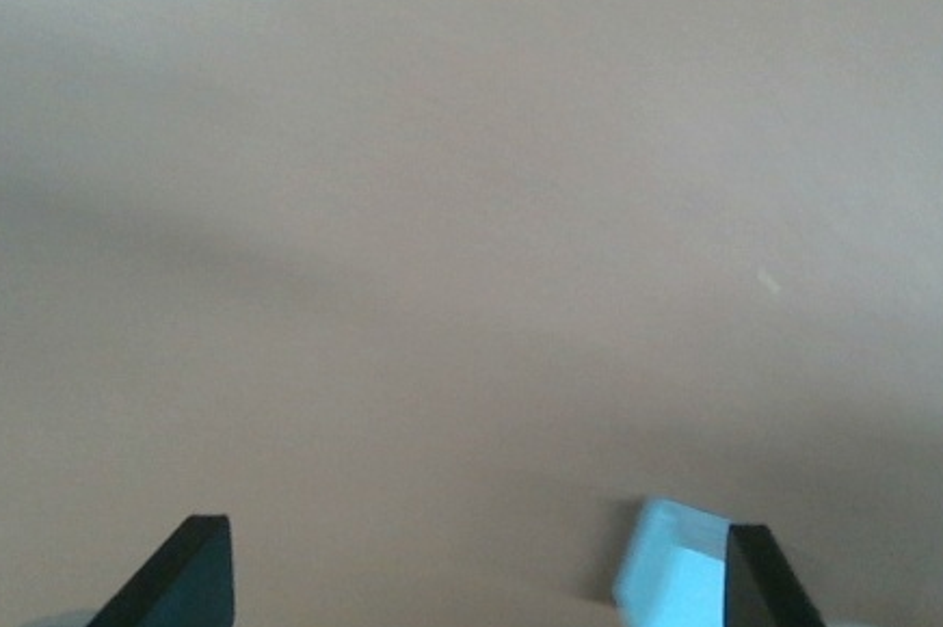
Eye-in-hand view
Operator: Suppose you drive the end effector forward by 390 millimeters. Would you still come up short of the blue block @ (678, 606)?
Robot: No.
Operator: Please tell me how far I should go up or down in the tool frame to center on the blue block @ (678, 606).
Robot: Down 133 millimeters.
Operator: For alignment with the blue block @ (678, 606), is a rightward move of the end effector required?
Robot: Yes.
